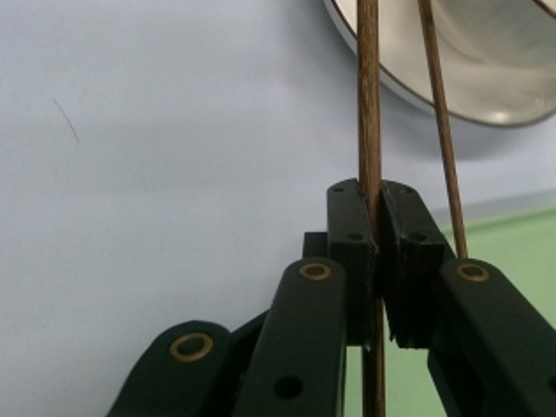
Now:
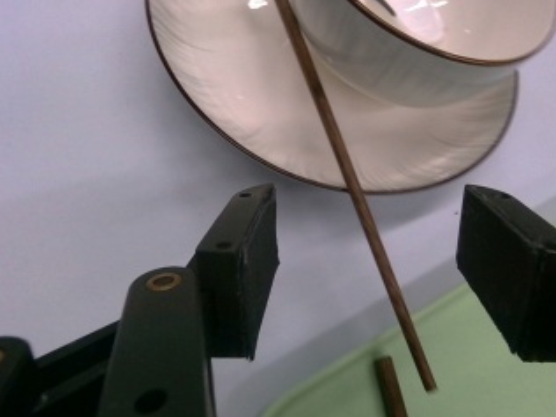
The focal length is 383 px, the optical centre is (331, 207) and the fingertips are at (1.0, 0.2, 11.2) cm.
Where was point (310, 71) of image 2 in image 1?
[425, 0]
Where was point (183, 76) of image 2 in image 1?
out of view
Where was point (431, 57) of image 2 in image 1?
[536, 9]
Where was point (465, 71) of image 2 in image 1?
[555, 31]
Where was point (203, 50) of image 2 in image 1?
out of view
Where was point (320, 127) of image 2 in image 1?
[422, 48]
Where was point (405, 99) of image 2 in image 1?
[495, 47]
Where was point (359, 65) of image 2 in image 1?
[471, 7]
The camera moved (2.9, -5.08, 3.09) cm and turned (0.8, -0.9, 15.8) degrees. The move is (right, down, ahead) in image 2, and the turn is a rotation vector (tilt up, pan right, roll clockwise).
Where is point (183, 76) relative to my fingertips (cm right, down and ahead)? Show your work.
Same point in image 1: out of view, so can't triangulate
Depth by eye ≈ 15.5 cm
Right of the camera = (x - centre x) · depth / focal length = (183 - 331) · 15.5 / 383 = -6.0 cm
Down from the camera = (y - centre y) · depth / focal length = (76 - 207) · 15.5 / 383 = -5.3 cm
Offset = (right, down, depth) - fingertips = (-6.0, -5.3, 15.5) - (1.0, 0.2, 11.2) = (-7.0, -5.5, 4.3) cm
Between the fingers? no
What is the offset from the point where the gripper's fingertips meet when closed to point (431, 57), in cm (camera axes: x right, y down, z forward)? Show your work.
Same point in image 1: (536, 9)
Lens distortion: small
Without the rotation = (536, 9) rotated by (-0.8, 0.9, -15.8) degrees = (481, -35)
Disparity in y = -35 - 57 = -92 px
Pixels from centre = -35 - 207 = -242 px
Depth = (focal length · move down - pixels from centre · move ahead) / disparity = (383 · (-5.08) - (-242) · 3.09) / (-92) = (-1945.64 - (-747.78)) / (-92) = -1197.86 / (-92) = 13.0 cm
Right of the camera = (x - centre x) · depth / focal length = (431 - 331) · 13.0 / 383 = 3.4 cm
Down from the camera = (y - centre y) · depth / focal length = (57 - 207) · 13.0 / 383 = -5.1 cm
Offset = (right, down, depth) - fingertips = (3.4, -5.1, 13.0) - (1.0, 0.2, 11.2) = (2.4, -5.3, 1.8) cm
Between the fingers? no
